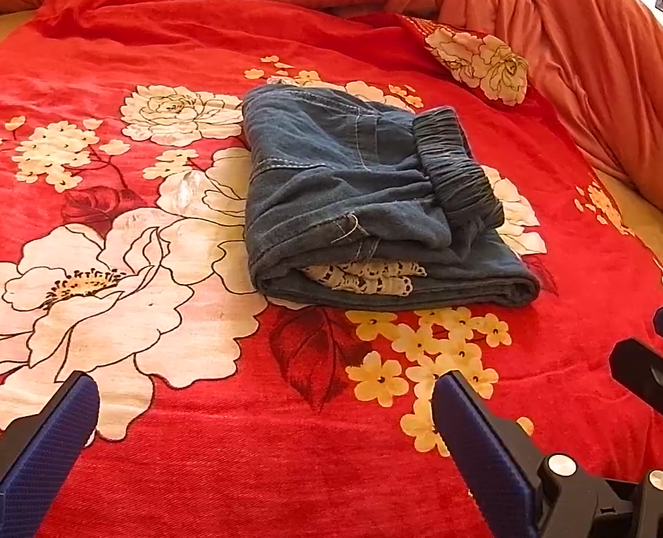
Prompt: At which pixel can you see a red floral blanket, and how far away, in cm?
Response: (197, 508), 12 cm

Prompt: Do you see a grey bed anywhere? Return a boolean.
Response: False

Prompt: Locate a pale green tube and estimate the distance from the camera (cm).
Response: No pale green tube in this image.

Prompt: how far the point at (509, 388) from the point at (337, 224)
Measure in cm. No need to be exact.
Response: 12

